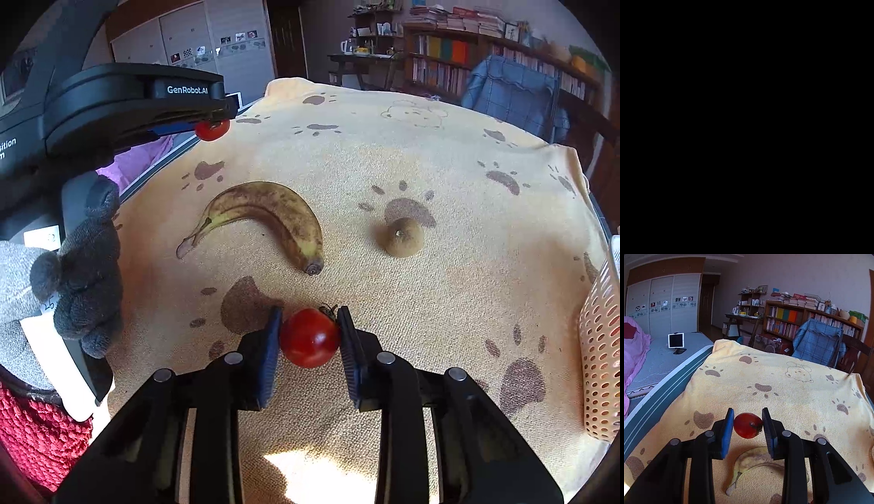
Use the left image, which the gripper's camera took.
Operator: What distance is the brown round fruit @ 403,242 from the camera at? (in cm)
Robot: 14.3
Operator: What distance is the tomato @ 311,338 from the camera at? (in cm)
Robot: 10.1
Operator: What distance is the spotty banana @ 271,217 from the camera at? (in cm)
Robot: 17.0
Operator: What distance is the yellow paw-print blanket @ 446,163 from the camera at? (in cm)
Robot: 21.5
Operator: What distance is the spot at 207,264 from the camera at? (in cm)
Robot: 17.4
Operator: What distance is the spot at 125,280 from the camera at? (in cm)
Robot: 17.2
